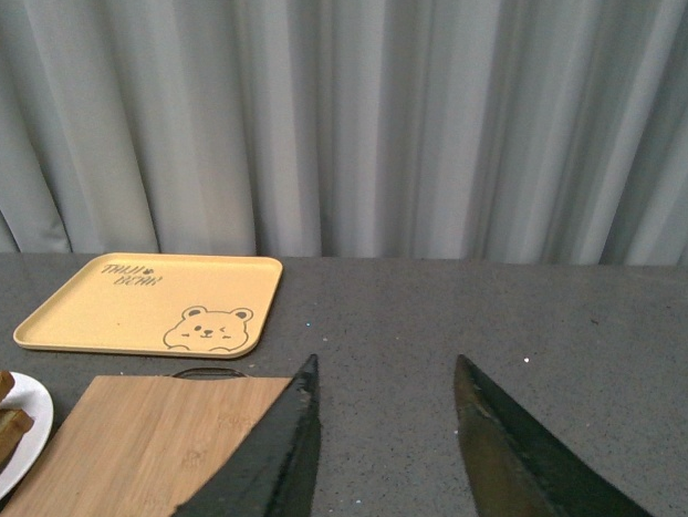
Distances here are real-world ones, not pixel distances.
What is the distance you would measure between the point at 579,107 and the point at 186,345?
61.6 centimetres

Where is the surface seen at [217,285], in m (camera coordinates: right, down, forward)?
(-0.189, 0.040, 0.655)

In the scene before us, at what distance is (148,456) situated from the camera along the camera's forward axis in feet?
1.258

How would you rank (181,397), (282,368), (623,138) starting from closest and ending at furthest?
(181,397) → (282,368) → (623,138)

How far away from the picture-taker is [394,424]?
0.431 meters

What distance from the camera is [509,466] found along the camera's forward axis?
72 mm

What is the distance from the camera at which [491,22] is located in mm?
562

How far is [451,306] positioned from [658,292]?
312mm

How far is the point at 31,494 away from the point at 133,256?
0.431m

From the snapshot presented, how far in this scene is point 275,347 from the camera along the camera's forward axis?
536 millimetres

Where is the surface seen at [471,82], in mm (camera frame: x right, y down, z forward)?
(174, -240, 603)

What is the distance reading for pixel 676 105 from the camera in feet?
2.029

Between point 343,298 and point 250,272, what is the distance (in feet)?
0.522

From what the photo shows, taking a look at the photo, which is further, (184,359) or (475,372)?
(184,359)

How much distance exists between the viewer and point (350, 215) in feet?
2.400

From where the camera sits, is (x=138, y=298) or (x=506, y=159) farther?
(x=506, y=159)

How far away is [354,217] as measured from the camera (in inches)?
28.68

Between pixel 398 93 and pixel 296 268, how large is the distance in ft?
1.002

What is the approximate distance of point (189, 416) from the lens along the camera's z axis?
42.2 cm

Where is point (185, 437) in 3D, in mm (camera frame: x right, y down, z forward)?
(-146, 165, 400)

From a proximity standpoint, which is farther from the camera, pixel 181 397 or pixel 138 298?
pixel 138 298

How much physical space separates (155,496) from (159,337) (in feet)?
0.760

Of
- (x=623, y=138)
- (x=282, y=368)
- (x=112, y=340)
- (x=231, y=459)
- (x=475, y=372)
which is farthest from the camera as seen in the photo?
(x=623, y=138)
